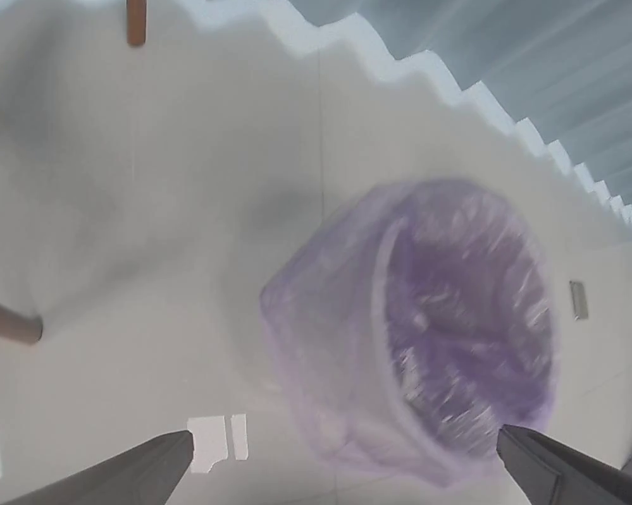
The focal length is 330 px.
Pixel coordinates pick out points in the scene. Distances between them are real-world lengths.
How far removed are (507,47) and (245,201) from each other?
640 mm

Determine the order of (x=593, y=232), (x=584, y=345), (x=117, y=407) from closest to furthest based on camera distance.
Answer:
(x=117, y=407), (x=584, y=345), (x=593, y=232)

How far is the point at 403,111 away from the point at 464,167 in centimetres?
18.4

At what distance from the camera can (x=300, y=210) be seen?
464 mm

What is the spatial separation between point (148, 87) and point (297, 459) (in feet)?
1.778

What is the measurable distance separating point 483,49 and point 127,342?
851mm

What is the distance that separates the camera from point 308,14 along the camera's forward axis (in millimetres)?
524

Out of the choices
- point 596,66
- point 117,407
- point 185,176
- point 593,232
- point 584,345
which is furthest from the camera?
point 593,232

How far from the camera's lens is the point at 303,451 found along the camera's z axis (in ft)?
1.202

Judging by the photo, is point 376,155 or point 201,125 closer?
point 201,125

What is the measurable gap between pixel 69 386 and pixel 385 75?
0.752 m

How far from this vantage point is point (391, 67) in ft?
2.179

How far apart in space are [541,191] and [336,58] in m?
0.685

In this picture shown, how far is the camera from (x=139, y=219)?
370 mm

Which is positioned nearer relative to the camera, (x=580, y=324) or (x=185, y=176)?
(x=185, y=176)

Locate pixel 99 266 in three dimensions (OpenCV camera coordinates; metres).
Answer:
(-0.248, 0.013, 0.336)

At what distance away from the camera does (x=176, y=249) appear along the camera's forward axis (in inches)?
14.89

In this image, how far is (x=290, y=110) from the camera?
509 mm

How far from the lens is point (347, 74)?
1.946ft

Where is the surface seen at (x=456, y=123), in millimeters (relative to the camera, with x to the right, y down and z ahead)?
(327, -310, 705)

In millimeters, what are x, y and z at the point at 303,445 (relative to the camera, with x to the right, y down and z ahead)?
(-18, 241, 369)

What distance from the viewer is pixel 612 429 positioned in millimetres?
745
